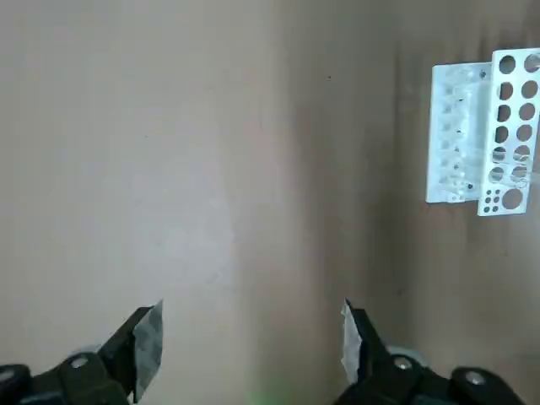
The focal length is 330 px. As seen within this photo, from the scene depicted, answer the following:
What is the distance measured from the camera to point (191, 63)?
49.2 cm

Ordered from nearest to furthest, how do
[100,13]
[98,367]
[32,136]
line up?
[98,367] → [100,13] → [32,136]

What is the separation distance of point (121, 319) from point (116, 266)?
103mm

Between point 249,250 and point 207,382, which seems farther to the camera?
point 207,382

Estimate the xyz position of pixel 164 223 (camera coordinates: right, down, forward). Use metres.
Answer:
(-0.179, 0.027, 0.547)

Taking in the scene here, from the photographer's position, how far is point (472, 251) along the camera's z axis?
588mm

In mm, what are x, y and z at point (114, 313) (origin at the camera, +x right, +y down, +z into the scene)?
(-280, 190, 580)

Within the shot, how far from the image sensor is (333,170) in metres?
0.54

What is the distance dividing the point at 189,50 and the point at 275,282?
40.2cm

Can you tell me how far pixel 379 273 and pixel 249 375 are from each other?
12.37 inches

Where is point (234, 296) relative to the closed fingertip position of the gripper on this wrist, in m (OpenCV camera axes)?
(-0.057, 0.109, 0.429)

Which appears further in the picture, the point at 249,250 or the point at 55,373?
the point at 249,250

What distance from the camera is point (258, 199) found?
546mm

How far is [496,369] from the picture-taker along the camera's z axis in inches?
25.56

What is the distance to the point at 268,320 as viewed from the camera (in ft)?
1.97

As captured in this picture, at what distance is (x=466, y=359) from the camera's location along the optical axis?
0.64m

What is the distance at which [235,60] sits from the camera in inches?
19.47

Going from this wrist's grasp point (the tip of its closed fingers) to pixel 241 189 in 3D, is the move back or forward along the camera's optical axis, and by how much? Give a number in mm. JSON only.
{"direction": "forward", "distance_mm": 384}

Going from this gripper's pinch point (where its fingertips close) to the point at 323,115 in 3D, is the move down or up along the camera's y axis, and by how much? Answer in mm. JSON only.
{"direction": "up", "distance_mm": 197}

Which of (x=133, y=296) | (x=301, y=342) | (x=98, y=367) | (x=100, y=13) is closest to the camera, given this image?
(x=98, y=367)

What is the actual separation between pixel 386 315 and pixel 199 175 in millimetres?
425

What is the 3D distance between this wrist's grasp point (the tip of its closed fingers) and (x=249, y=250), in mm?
411

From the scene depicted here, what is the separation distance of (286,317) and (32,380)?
0.53 m

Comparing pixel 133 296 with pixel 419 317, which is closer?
pixel 133 296

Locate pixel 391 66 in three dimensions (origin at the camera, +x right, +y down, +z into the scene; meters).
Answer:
(0.188, -0.220, 0.507)

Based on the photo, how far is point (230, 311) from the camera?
591 millimetres

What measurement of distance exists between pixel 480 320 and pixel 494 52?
1.560ft
